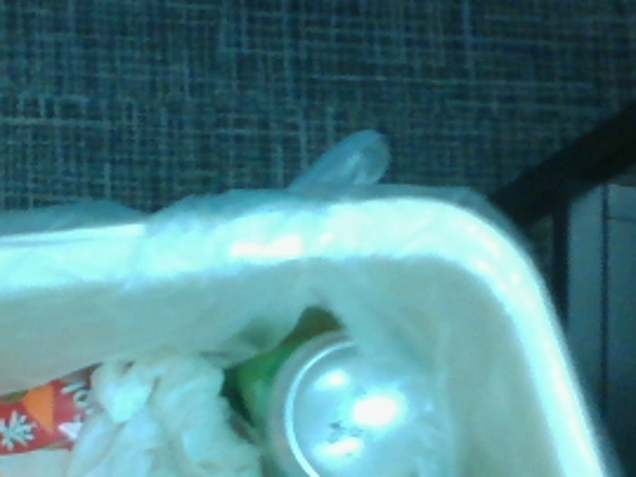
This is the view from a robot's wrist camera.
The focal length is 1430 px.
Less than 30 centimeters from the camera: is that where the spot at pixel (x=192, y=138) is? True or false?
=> false
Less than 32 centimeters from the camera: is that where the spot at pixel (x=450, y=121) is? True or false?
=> false
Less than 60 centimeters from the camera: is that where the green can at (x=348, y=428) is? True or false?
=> true
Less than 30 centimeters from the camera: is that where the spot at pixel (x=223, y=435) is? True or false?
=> false
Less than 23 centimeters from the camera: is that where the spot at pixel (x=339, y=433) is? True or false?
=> false
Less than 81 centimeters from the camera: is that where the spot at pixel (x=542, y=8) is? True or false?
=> true
